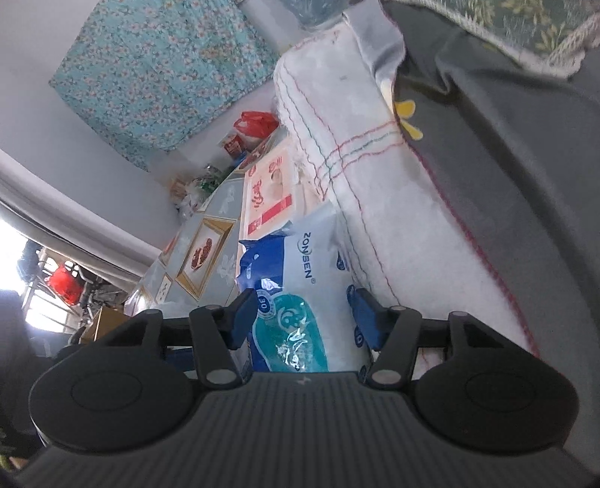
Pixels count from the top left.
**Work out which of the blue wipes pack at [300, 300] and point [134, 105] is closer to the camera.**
the blue wipes pack at [300, 300]

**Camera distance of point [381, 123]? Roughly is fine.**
17 cm

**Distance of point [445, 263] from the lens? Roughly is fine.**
12 cm

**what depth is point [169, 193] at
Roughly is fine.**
186 cm

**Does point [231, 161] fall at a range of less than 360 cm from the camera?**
yes

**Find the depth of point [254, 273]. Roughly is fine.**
18 cm

